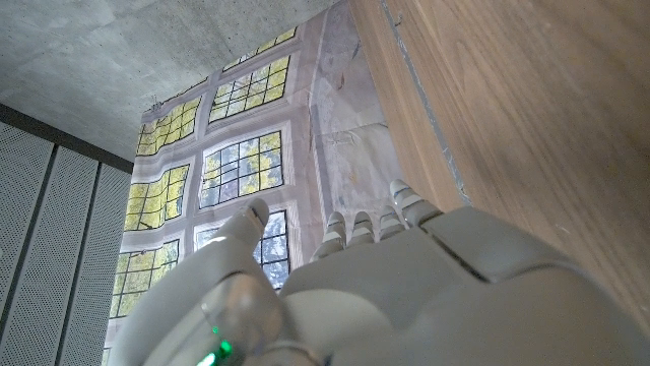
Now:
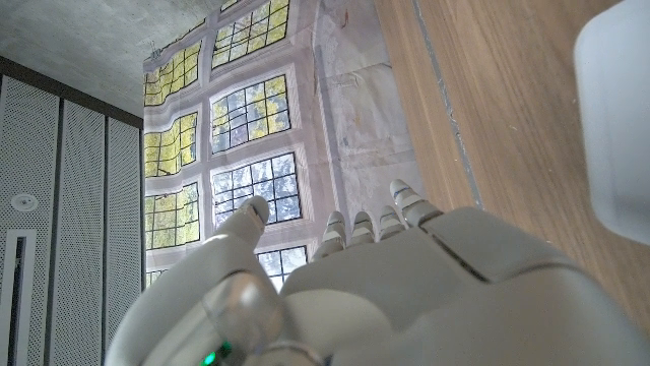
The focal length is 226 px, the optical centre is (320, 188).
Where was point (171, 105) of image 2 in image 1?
[163, 156]
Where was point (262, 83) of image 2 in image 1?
[257, 139]
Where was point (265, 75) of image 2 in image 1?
[261, 131]
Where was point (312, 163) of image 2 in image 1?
[305, 223]
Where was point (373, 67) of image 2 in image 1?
[369, 126]
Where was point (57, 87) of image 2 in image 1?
[54, 134]
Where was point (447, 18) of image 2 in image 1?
[452, 89]
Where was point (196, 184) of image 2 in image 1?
[178, 241]
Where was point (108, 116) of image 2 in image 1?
[102, 163]
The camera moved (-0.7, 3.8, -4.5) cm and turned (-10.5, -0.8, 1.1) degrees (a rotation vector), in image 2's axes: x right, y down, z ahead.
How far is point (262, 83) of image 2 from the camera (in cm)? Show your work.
Match in image 1: (257, 139)
Lens distortion: small, but non-square pixels can throw off triangulation
Depth by eye: about 68.8 cm
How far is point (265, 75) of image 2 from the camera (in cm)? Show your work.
Match in image 1: (261, 131)
Lens distortion: small, but non-square pixels can throw off triangulation
Depth by eye: about 69.1 cm
